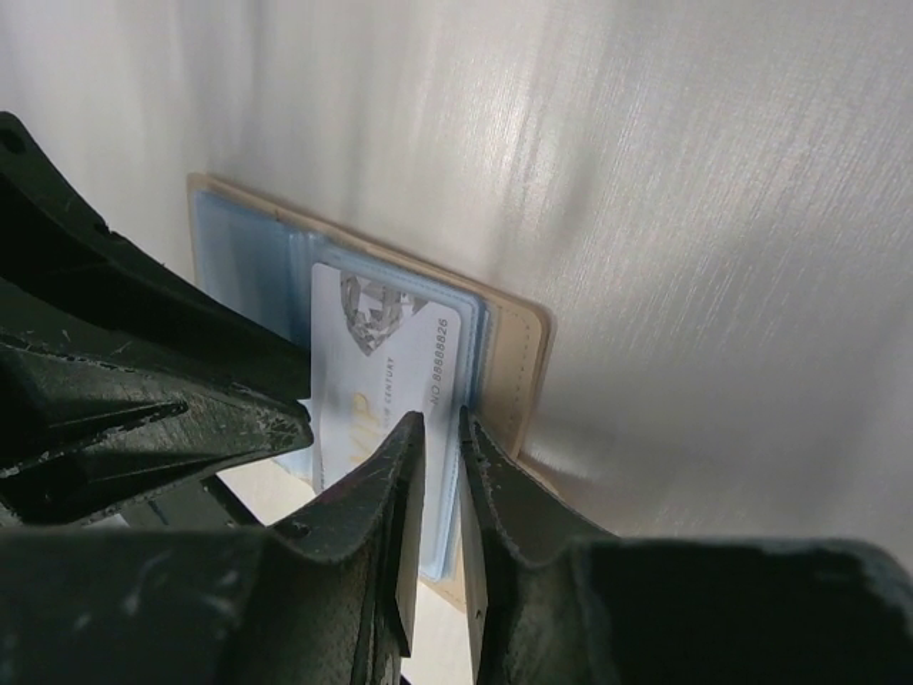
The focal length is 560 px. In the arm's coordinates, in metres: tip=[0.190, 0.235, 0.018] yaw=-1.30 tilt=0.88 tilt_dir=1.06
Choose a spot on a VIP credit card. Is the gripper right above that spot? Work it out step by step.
VIP credit card: pixel (385, 343)
Where the gripper would land: (455, 416)
Gap right in the image ≈ -0.026 m
Gap up in the image ≈ 0.016 m
Image right, in the arm's axes = (cos(yaw), sin(yaw)) = (cos(-1.30), sin(-1.30)) = (0.267, -0.964)
Image up, in the arm's axes = (-sin(yaw), cos(yaw)) = (0.964, 0.267)
Move = gap right × image right + gap up × image up = -0.026 × (0.267, -0.964) + 0.016 × (0.964, 0.267) = (0.008, 0.029) m
New position = tip + move = (0.190, 0.235) + (0.008, 0.029) = (0.198, 0.264) m
Length of the move = √(0.008² + 0.029²) = 0.030 m
Lined up (within 0.02 m)? 0.030 ≥ 0.02, so no
